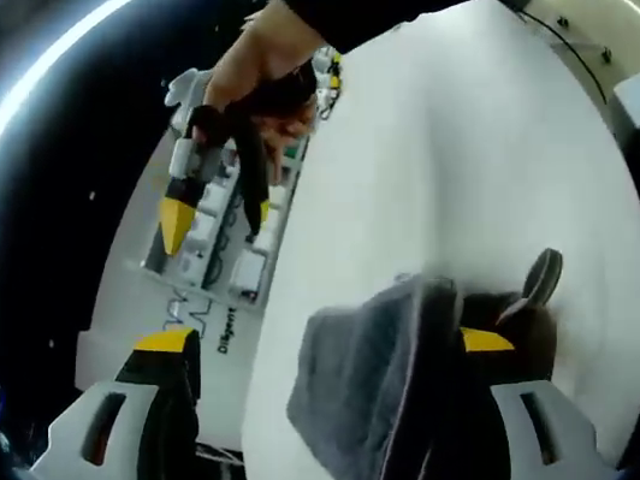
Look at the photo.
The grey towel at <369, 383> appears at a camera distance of 169 millimeters.
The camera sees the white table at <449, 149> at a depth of 194 millimeters.
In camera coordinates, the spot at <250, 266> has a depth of 2421 millimeters.
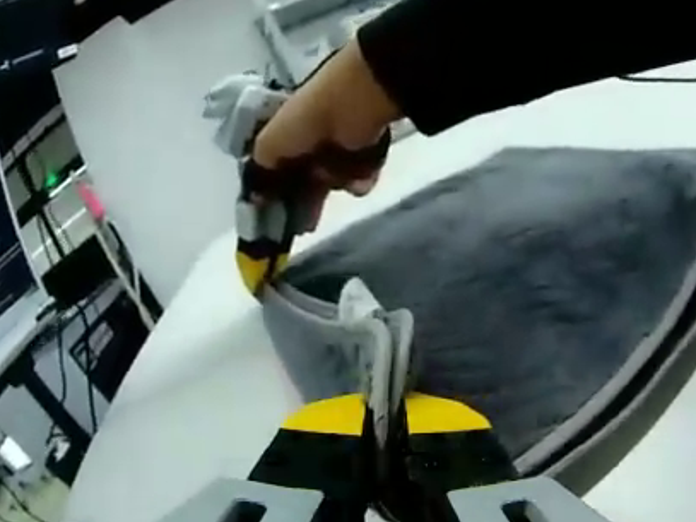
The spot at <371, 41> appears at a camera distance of 177 millimeters.
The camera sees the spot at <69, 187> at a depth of 2588 millimeters.
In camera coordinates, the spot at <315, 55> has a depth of 2109 millimeters.
